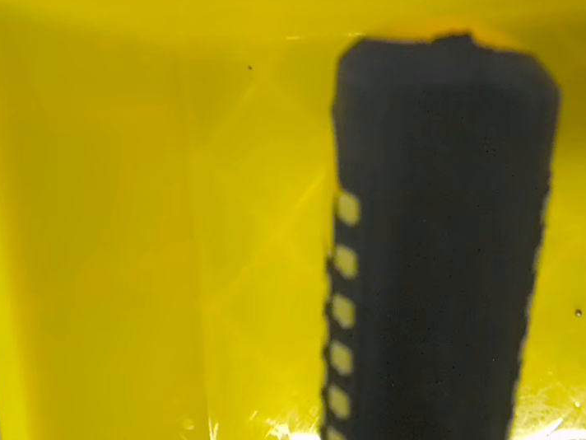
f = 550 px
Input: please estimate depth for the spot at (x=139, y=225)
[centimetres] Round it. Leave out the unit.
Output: 18
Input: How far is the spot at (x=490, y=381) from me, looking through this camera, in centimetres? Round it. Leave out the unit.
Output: 6
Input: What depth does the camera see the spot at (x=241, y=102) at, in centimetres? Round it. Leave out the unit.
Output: 18
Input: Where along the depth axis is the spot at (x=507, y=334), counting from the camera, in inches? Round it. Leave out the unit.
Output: 2
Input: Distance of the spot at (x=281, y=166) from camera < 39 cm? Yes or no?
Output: yes
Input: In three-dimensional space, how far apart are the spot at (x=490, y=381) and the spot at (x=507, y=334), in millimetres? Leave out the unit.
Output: 5
